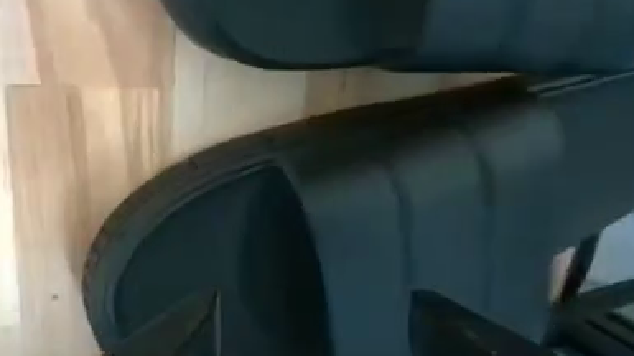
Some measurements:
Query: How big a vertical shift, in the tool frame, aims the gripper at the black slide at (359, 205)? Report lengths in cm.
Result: 1.2 centimetres up
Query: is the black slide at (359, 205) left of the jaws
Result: nope
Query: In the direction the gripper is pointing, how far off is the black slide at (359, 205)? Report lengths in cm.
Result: 3.2 centimetres
